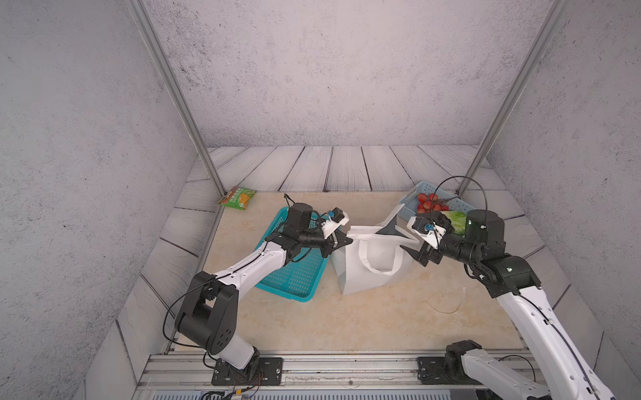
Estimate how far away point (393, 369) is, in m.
0.761
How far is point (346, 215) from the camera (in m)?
0.728
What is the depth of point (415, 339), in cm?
81.6
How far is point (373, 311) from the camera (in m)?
0.867
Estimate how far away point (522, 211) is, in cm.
88.4
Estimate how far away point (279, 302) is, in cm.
89.0
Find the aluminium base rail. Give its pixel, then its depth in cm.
(359, 369), 76.1 cm
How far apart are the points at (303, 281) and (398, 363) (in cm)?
40.4
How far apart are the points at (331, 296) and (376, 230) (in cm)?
31.6
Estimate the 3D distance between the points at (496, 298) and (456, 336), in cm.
42.1
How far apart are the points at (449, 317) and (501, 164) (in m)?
0.623
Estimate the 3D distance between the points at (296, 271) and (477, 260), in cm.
64.0
